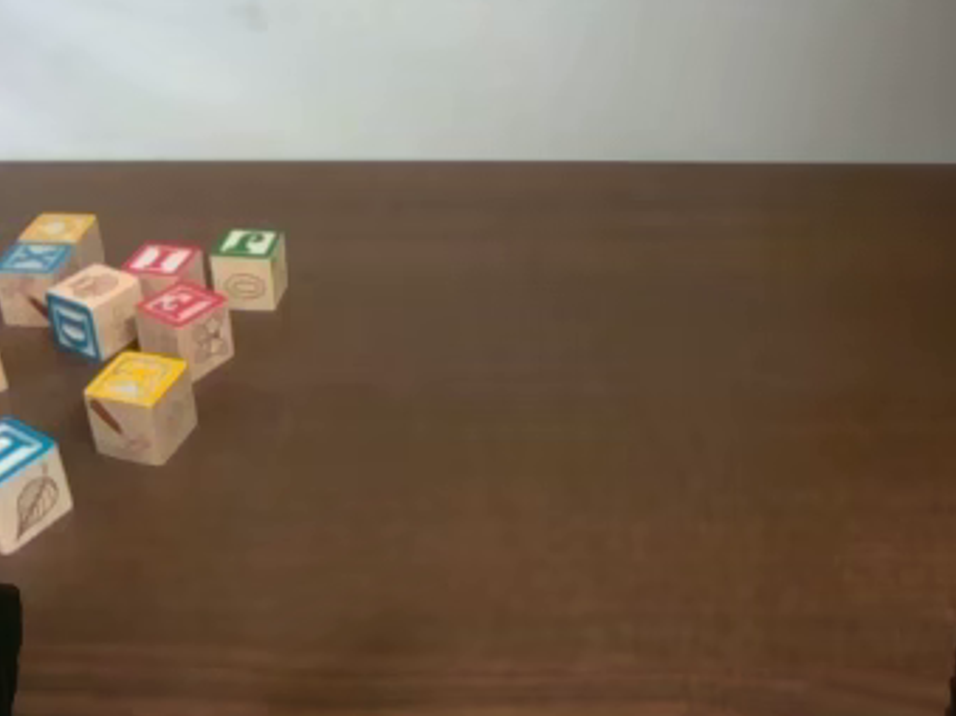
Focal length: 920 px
Query: With x increasing rightward, is the step dx from the red-faced cube at <181, 317> to the image centre positive?
Result: Yes.
Query: If you tore the picture into two strips with a vertical tear separating the red-faced cube at <181, 317> from the blue-faced cube at <7, 489>, which strip would the red-faced cube at <181, 317> be on, the left or right strip?
Result: Right.
Query: With the camera held level facing south, which way from centre lies the blue-faced cube at <7, 489>, west or east?
Result: East.
Query: If you cropped rows off the top of the photo one at a time, which of the red-faced cube at <181, 317> or the blue-faced cube at <7, 489> would disappear first?
Result: The red-faced cube.
